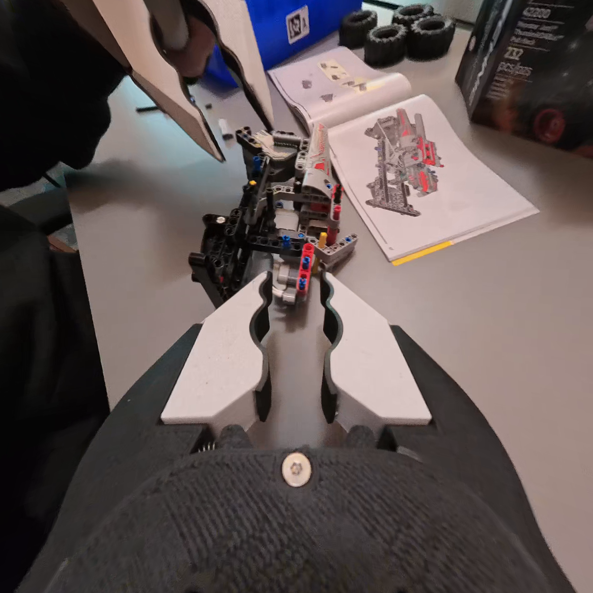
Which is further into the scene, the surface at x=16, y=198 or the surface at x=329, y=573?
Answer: The surface at x=16, y=198.
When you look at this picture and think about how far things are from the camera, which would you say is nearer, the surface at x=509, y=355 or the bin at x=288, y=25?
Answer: The surface at x=509, y=355.
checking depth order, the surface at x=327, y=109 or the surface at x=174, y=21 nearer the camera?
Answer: The surface at x=174, y=21.
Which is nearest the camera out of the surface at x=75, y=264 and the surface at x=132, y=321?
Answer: The surface at x=132, y=321.
